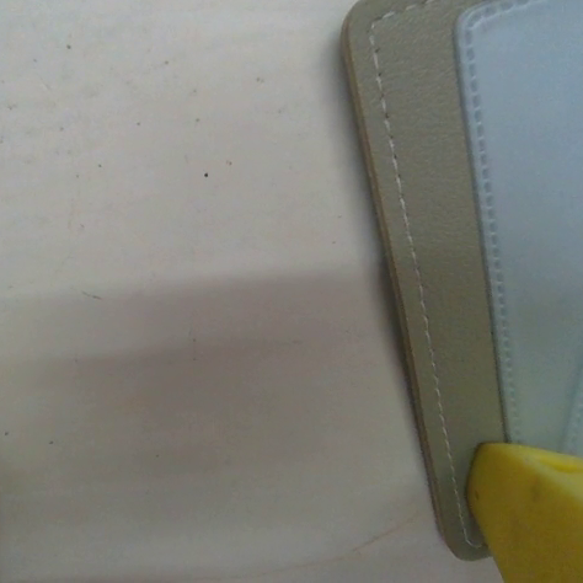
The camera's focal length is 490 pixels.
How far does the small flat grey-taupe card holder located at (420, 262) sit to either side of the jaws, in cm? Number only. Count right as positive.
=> 2.9
